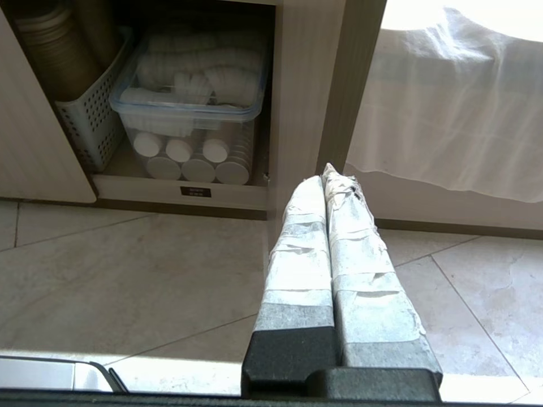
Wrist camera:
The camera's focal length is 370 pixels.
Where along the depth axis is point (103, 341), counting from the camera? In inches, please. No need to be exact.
Point (103, 341) sits about 29 in away.
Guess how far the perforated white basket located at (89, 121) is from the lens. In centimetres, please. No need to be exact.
I'd say 82 cm.
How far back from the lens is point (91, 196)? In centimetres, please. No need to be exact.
Estimated at 87 cm.
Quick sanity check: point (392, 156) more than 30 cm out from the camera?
Yes
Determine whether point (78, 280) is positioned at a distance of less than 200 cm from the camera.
Yes
